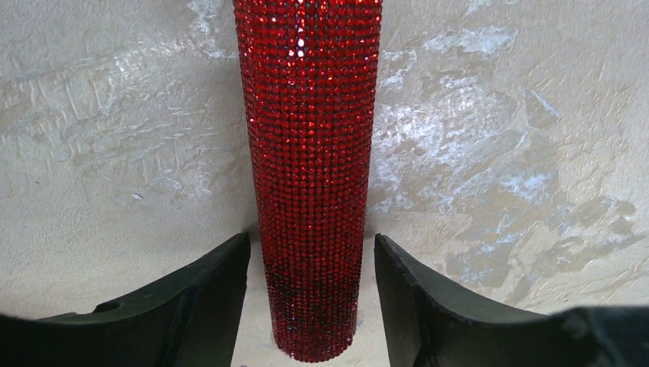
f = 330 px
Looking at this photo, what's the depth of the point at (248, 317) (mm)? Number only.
176
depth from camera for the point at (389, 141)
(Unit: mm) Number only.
134
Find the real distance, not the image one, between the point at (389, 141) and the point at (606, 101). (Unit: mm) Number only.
92
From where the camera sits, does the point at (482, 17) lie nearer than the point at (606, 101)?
Yep
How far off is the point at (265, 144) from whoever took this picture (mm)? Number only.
91
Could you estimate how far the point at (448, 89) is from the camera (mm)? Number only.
126
